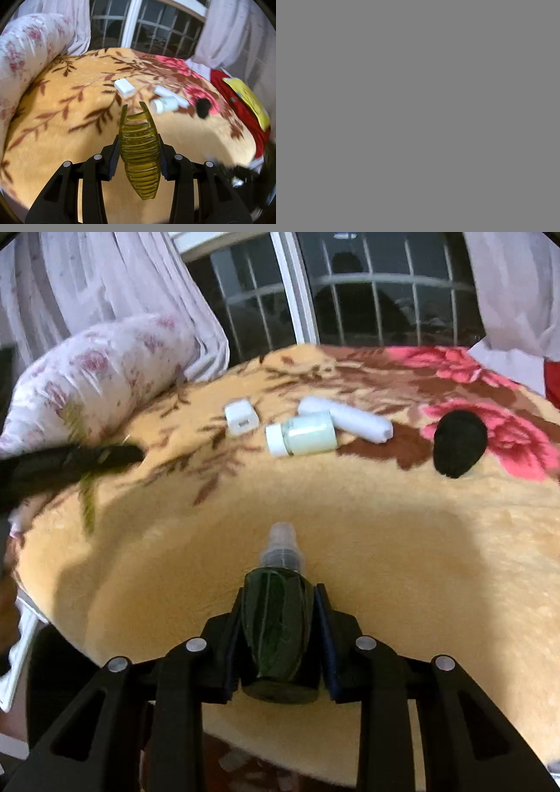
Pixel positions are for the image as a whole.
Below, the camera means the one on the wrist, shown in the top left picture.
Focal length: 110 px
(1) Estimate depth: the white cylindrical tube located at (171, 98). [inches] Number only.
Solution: 10.7
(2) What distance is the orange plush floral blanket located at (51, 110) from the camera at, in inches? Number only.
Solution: 7.4
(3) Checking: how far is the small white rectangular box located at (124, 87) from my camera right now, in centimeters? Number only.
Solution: 27.6
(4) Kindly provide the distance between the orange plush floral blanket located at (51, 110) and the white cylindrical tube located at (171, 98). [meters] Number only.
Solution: 0.305
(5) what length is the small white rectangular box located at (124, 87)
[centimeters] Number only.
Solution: 6.1
